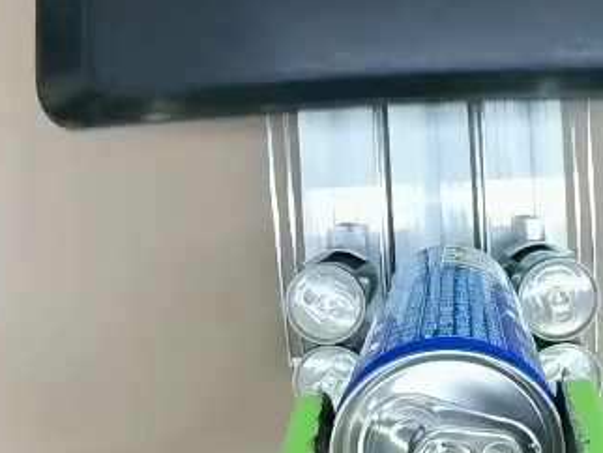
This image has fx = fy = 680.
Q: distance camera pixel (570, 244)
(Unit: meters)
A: 0.521 m.
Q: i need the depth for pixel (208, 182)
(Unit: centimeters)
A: 57.5 cm.
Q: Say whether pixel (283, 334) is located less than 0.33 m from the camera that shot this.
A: No.
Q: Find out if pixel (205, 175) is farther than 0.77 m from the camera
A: No.
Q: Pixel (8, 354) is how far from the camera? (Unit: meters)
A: 0.628 m.
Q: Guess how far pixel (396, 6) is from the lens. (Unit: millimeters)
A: 399 mm.
